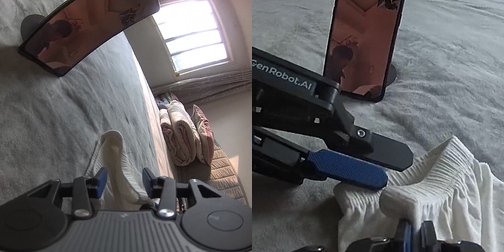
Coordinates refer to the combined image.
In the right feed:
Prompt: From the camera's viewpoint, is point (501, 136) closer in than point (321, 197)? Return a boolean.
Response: False

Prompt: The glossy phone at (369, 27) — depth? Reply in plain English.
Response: That's 32.1cm.

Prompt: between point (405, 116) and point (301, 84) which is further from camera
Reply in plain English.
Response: Point (405, 116), I'd say.

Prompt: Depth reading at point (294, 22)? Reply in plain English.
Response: Approximately 54.2cm.

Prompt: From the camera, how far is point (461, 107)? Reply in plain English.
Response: Looks like 33.7cm.

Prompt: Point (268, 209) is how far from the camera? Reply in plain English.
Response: Close to 21.6cm.

